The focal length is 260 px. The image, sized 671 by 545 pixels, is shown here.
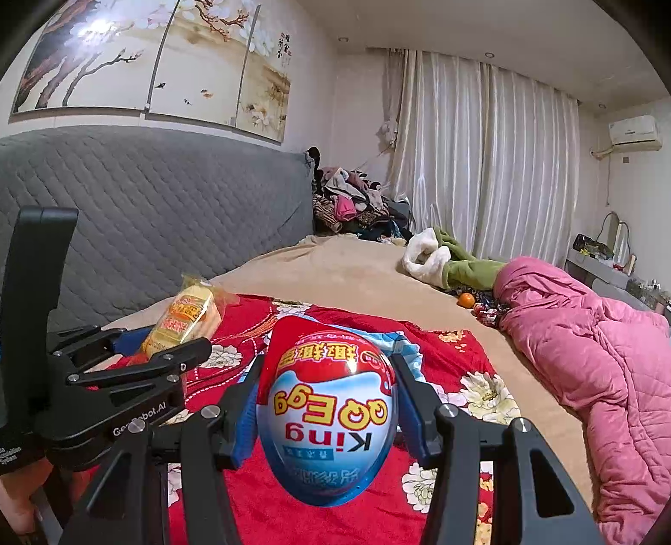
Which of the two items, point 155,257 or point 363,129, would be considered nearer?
point 155,257

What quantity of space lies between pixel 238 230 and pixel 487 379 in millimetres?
1104

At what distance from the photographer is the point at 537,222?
2.219m

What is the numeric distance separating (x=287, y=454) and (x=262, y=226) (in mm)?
1335

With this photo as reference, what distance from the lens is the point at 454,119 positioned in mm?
2170

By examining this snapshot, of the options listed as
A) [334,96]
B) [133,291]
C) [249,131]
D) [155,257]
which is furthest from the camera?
[334,96]

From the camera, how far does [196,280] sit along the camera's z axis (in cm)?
20.2

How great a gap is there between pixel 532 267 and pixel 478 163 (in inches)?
78.87

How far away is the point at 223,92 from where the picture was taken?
3.528ft

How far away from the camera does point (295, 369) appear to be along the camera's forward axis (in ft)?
0.248

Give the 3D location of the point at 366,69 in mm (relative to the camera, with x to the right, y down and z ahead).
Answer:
(371, -2382, 2371)

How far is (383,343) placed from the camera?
55.4cm

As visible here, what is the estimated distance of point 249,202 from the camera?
3.953ft

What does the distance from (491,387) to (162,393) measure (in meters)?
0.602

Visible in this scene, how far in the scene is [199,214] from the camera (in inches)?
35.54

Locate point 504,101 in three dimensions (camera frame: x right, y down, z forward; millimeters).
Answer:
(1803, -1879, 1928)

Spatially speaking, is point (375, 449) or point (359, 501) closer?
point (375, 449)

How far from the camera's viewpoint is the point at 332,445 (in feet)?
0.198

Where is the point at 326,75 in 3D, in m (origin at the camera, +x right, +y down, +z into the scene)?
(-0.088, -2.121, 2.229)

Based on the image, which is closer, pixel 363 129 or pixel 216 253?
pixel 216 253

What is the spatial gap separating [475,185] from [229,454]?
2.837 meters

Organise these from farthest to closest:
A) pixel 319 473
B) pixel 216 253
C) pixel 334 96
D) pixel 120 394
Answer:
1. pixel 334 96
2. pixel 216 253
3. pixel 120 394
4. pixel 319 473

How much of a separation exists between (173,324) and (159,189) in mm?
786
